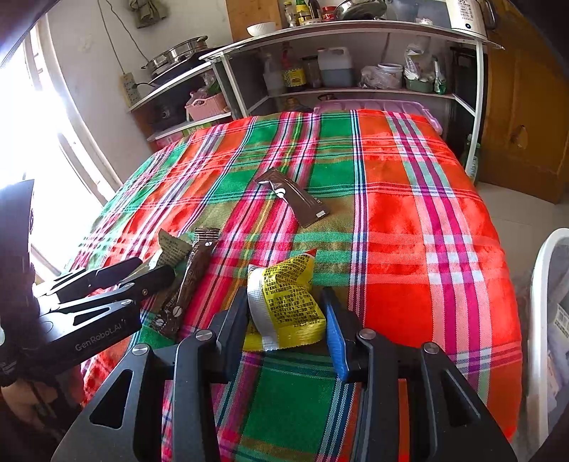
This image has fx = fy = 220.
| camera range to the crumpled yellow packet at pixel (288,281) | 10.6 cm |
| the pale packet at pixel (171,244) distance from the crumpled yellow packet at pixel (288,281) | 11.7 cm |
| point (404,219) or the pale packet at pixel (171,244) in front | point (404,219) |
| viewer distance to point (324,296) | 10.8 cm |
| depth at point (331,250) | 14.4 cm |
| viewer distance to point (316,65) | 80.9 cm |
